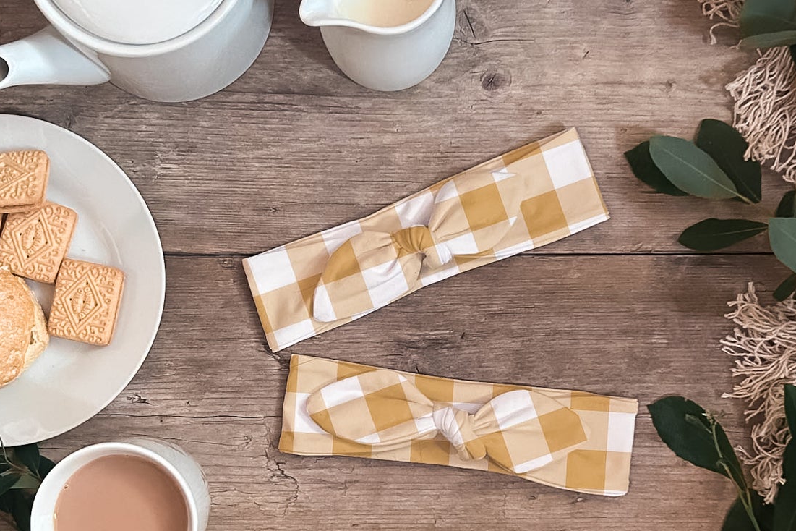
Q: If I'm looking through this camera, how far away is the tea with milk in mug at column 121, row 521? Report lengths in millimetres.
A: 784 mm
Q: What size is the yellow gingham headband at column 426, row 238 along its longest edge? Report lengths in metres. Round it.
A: 0.22 m
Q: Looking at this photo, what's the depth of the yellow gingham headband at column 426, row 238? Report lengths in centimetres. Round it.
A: 82 cm
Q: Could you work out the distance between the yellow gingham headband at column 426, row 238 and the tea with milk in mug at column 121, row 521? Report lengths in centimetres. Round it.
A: 24 cm
